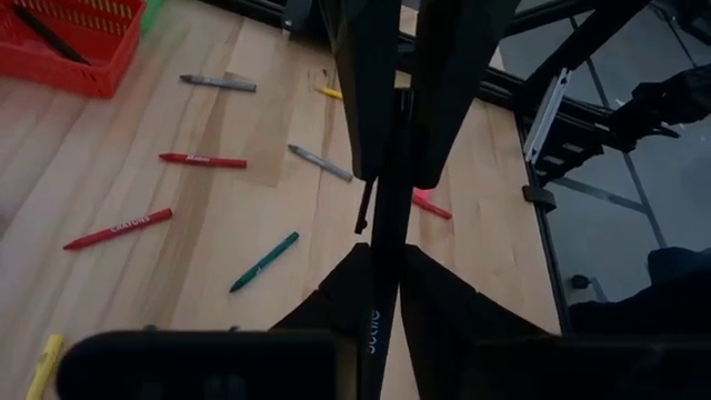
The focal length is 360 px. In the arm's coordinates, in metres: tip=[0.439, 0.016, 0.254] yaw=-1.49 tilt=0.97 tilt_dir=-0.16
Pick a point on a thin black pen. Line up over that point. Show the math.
Thin black pen: pixel (386, 223)
Going straight down, the gripper lands at: (391, 265)
Gap right in the picture ≈ -0.009 m
Gap up in the picture ≈ 0.004 m
Picture right, in the arm's axes = (cos(yaw), sin(yaw)) = (cos(-1.49), sin(-1.49)) = (0.081, -0.997)
Picture up, in the arm's axes = (-sin(yaw), cos(yaw)) = (0.997, 0.081)
Move = gap right × picture right + gap up × picture up = -0.009 × (0.081, -0.997) + 0.004 × (0.997, 0.081) = (0.003, 0.009) m
Goal = tip + move = (0.439, 0.016) + (0.003, 0.009) = (0.442, 0.025) m
Length of the move = √(0.003² + 0.009²) = 0.009 m
Lined up to begin with (within 0.02 m)? 0.009 < 0.02, so yes
